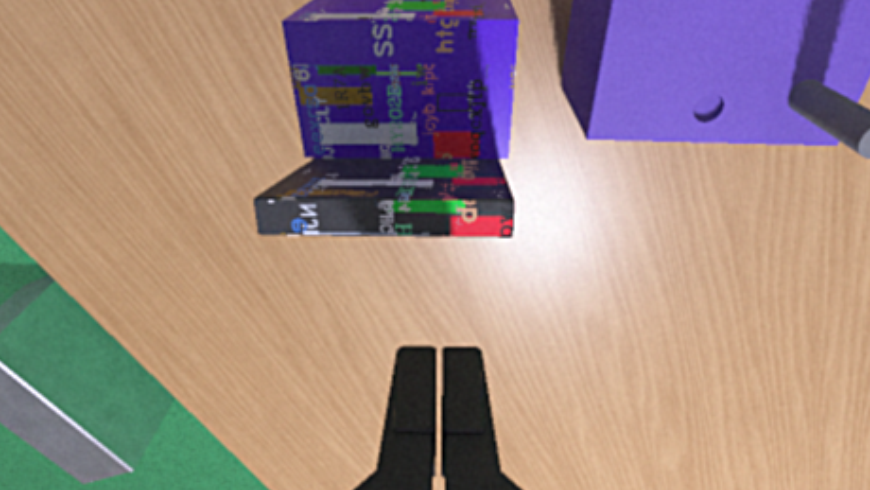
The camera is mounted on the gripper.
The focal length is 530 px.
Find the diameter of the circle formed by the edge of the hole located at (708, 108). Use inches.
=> 0.4 inches
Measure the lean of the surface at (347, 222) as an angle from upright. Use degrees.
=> 77°
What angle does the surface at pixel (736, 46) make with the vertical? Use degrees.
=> 90°
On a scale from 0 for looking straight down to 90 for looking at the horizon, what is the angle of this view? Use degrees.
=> 32°
